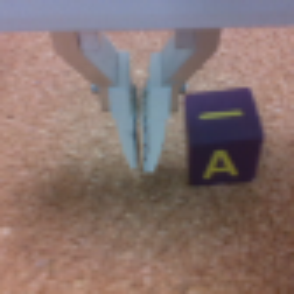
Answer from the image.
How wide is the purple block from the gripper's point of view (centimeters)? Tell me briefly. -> The purple block: about 3.2 cm.
